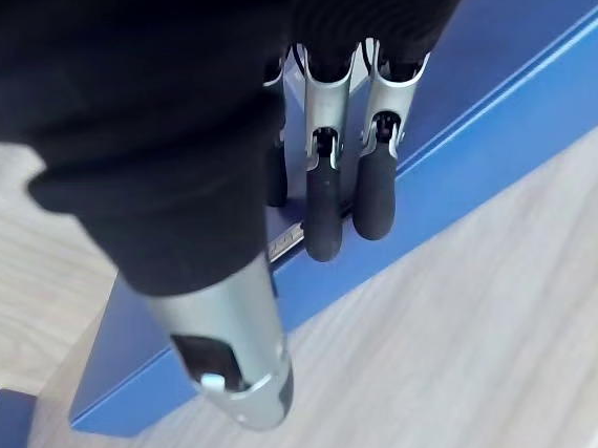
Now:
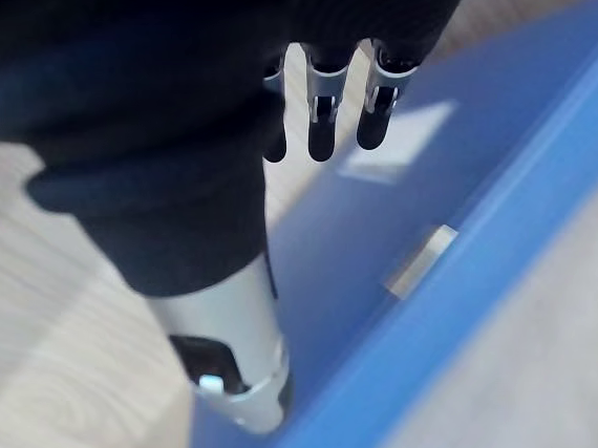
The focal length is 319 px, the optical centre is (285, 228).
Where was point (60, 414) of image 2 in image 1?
out of view
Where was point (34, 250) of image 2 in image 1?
out of view
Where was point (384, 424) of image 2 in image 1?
hidden
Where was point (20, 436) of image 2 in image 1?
out of view
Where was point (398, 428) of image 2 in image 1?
hidden
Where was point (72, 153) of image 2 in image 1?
on the gripper
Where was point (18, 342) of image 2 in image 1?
out of view
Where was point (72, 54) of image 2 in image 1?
on the gripper
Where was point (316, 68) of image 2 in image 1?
on the gripper
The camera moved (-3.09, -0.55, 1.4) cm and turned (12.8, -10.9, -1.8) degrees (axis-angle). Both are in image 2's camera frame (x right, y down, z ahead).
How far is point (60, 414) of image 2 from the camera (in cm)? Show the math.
Match in image 1: out of view, so can't triangulate
Estimated depth ≈ 32.2 cm
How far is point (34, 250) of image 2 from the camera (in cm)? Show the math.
Match in image 1: out of view, so can't triangulate
Estimated depth ≈ 29.9 cm
